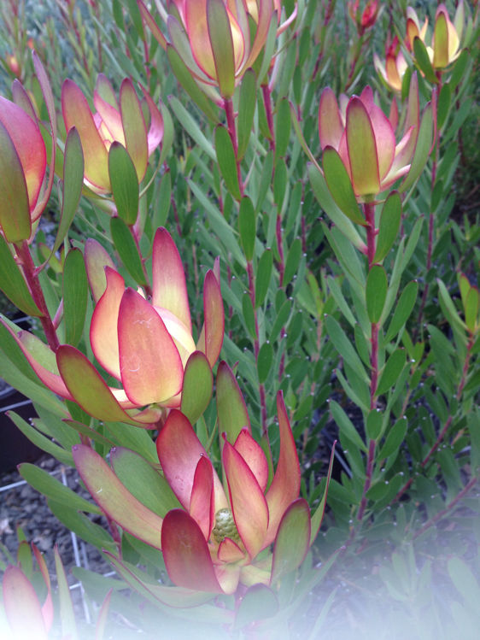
**the leaf cluster rosette at (213,506) how wide**
Approx. 109 millimeters.

**What's the distance from my viewpoint to the leaf cluster rosette at (213,506)?**
Approx. 363 millimeters.

**How long do you think the narrow lance-shaped leaf at (283,473) is?**
Approx. 64 millimeters.

**I want to know how far the leaf cluster rosette at (213,506) is from the narrow lance-shaped leaf at (283,473).**
Approx. 33 millimeters.

